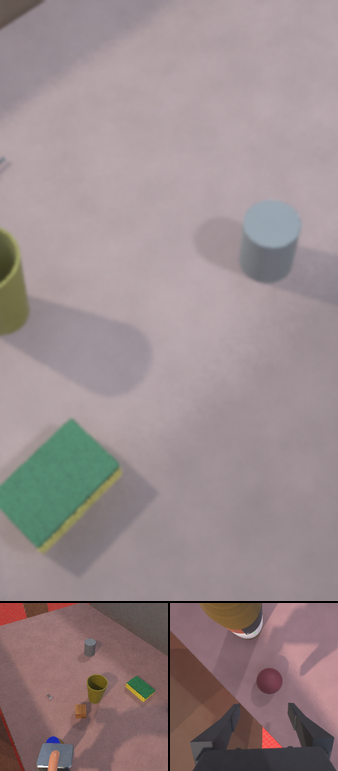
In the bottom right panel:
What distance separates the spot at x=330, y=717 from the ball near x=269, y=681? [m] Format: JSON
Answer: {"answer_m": 0.164}
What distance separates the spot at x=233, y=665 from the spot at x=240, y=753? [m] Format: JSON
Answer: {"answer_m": 0.152}
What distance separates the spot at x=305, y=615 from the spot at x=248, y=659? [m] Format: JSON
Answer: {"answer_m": 0.114}
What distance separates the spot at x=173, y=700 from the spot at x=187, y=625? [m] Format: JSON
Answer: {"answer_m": 0.256}
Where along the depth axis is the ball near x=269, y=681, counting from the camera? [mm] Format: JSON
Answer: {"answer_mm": 154}
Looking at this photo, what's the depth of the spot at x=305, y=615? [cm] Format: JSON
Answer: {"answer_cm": 15.9}
